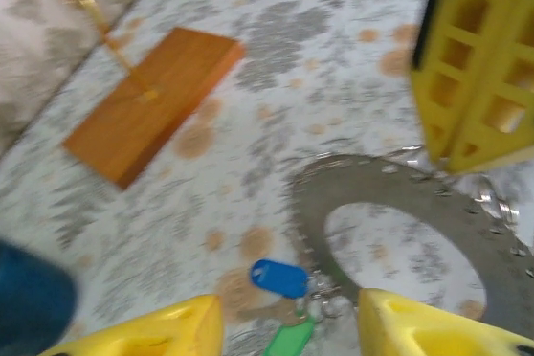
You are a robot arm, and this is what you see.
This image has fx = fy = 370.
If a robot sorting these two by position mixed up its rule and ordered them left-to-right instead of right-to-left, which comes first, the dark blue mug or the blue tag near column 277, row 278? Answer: The dark blue mug
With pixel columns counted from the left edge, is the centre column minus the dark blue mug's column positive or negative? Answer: Positive
